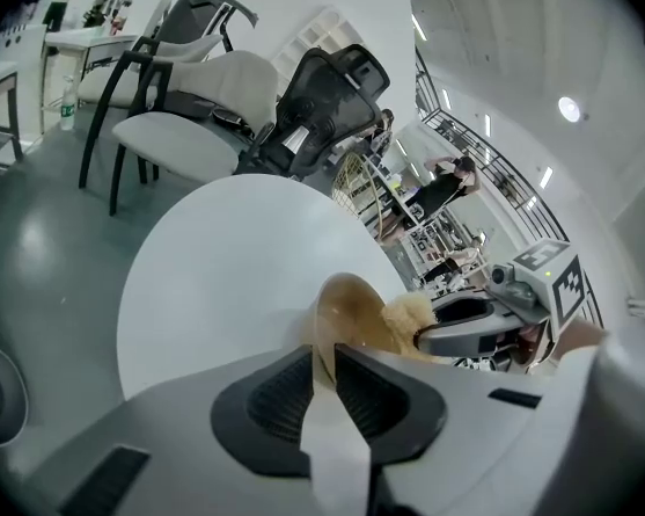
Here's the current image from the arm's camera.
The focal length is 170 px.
camera range to point [404, 244]: 430.5 cm
camera range to point [203, 237]: 14.0 cm
camera range to point [389, 162]: 459.5 cm
camera range to point [200, 162]: 45.9 cm
camera range to point [174, 153]: 39.2 cm
camera range to point [328, 284]: 15.3 cm
